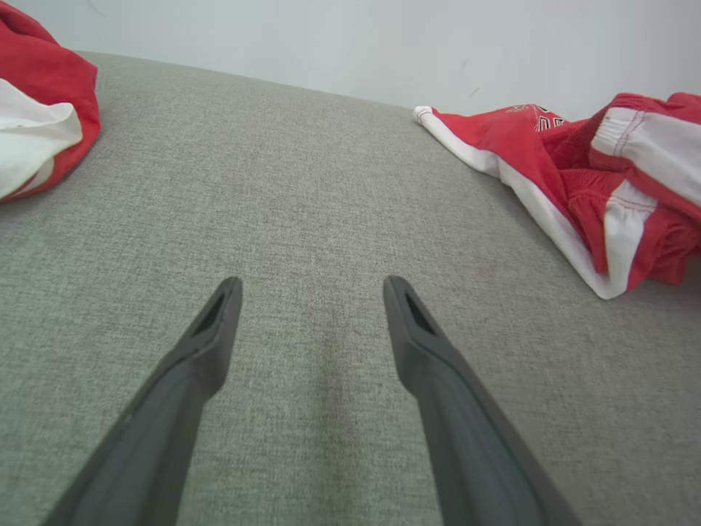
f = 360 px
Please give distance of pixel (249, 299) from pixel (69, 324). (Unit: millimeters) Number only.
70

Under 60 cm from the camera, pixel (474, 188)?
yes

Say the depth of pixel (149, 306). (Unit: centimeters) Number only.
13.6

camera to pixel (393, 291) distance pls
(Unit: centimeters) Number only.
10.1

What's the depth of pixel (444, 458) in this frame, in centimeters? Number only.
6.9

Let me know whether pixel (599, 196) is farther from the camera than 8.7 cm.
yes

